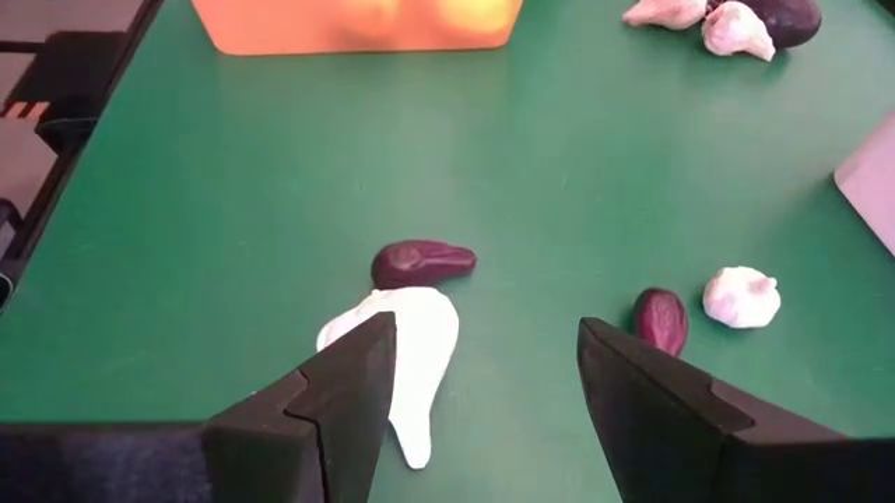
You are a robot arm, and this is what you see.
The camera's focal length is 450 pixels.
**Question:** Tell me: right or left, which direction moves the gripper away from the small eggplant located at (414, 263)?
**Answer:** right

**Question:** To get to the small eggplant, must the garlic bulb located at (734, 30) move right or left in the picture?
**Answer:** left

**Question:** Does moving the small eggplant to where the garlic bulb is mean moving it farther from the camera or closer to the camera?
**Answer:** farther

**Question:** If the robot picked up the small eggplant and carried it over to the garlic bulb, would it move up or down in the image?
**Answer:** up

